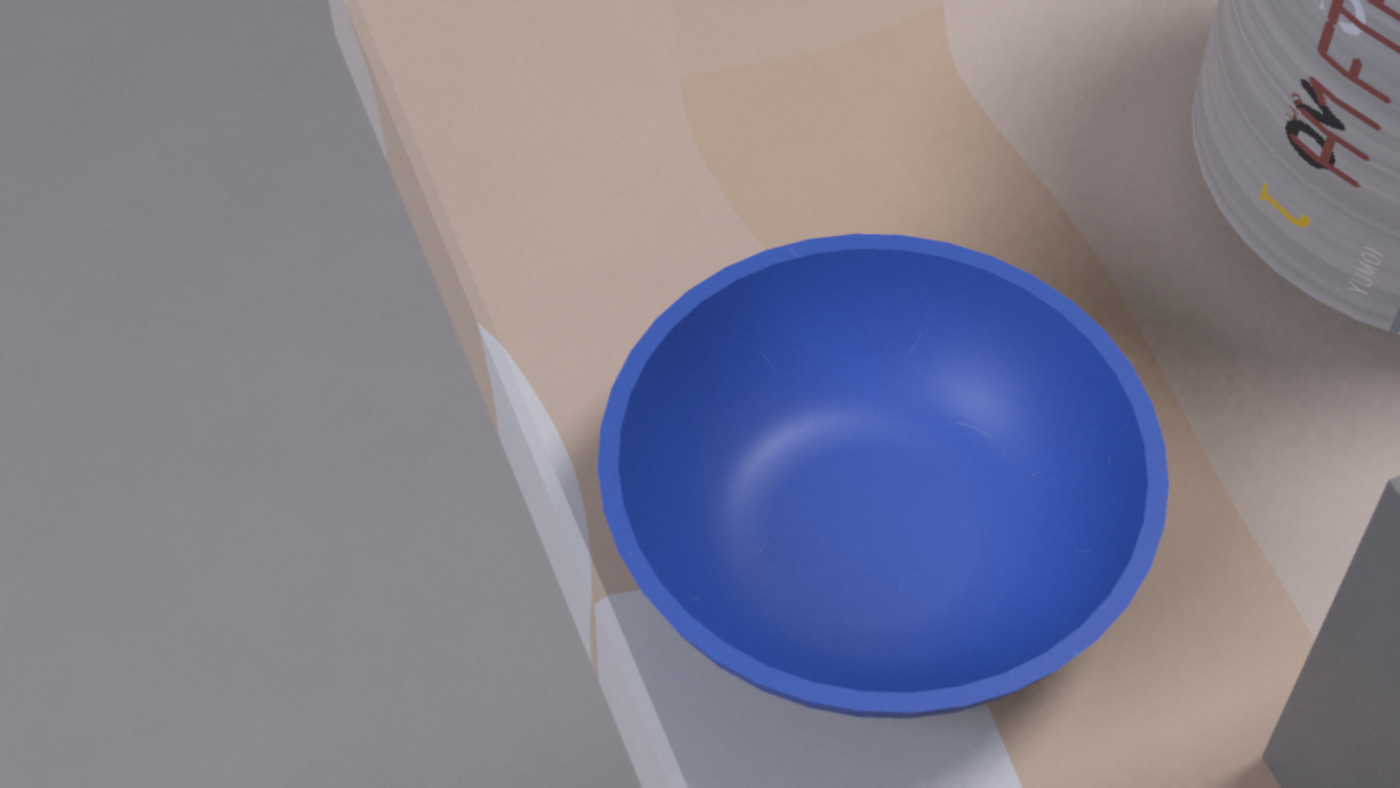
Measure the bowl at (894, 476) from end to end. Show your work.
Real size ≈ 8.2 cm
Opposite edges: (598, 457), (1167, 495)
Apparent size = √((1167 − 598)² + (495 − 457)²) = 570 px
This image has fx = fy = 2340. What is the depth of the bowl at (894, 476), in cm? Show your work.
Depth = focal length × real size ÷ apparent size = 2340 × 8.2 ÷ 570 = 33.7 cm
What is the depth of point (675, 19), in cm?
42.5
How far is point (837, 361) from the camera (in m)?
0.37
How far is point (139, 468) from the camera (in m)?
1.25
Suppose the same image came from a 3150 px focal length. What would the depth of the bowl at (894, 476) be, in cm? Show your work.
Depth = focal length × real size ÷ apparent size = 3150 × 8.2 ÷ 570 = 45.3 cm
